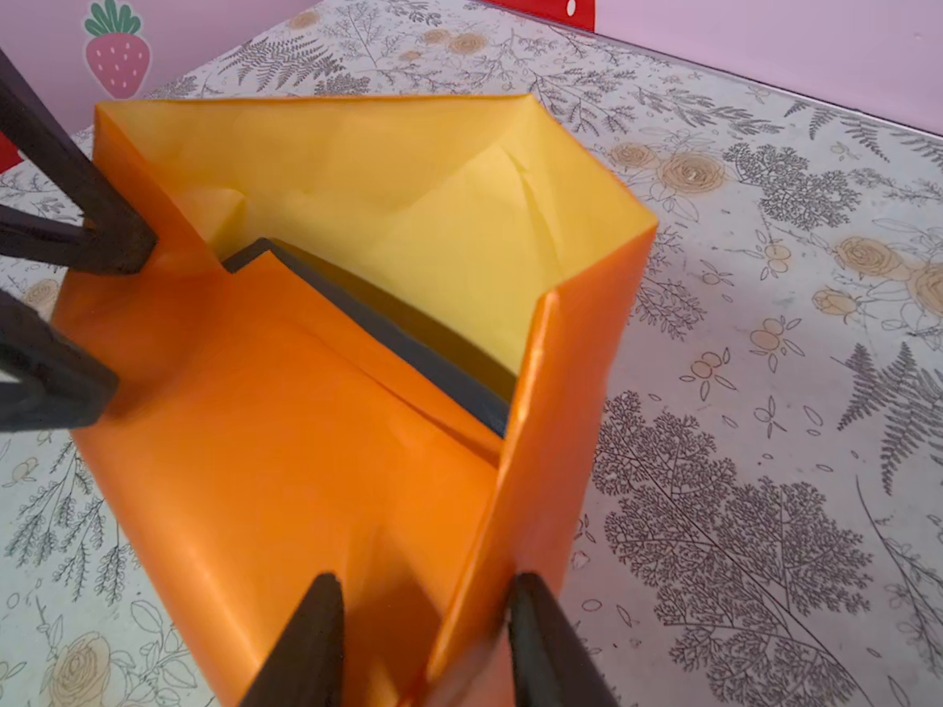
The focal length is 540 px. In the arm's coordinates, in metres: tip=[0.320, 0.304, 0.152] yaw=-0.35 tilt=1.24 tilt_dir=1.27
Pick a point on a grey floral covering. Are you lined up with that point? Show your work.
Grey floral covering: pixel (891, 558)
Going straight down, the gripper lands at: (431, 612)
Error right in the picture ≈ 0.163 m
Error up in the picture ≈ 0.053 m
Picture right, in the arm's axes = (cos(yaw), sin(yaw)) = (cos(-0.35), sin(-0.35)) = (0.939, -0.343)
Picture up, in the arm's axes = (-sin(yaw), cos(yaw)) = (0.343, 0.939)
Move = error right × picture right + error up × picture up = 0.163 × (0.939, -0.343) + 0.053 × (0.343, 0.939) = (0.171, -0.006) m
Target = tip + move = (0.320, 0.304) + (0.171, -0.006) = (0.491, 0.298) m
Distance to move = √(0.171² + (-0.006)²) = 0.171 m
Lined up (within 0.02 m)? 0.171 ≥ 0.02, so no
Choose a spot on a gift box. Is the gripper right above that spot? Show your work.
Gift box: pixel (278, 454)
Going straight down, the gripper lands at: (431, 612)
Error right in the picture ≈ -0.035 m
Error up in the picture ≈ 0.031 m
Picture right, in the arm's axes = (cos(yaw), sin(yaw)) = (cos(-0.35), sin(-0.35)) = (0.939, -0.343)
Picture up, in the arm's axes = (-sin(yaw), cos(yaw)) = (0.343, 0.939)
Move = error right × picture right + error up × picture up = -0.035 × (0.939, -0.343) + 0.031 × (0.343, 0.939) = (-0.022, 0.041) m
Target = tip + move = (0.320, 0.304) + (-0.022, 0.041) = (0.298, 0.345) m
Distance to move = √((-0.022)² + 0.041²) = 0.047 m
Lined up (within 0.02 m)? 0.047 ≥ 0.02, so no
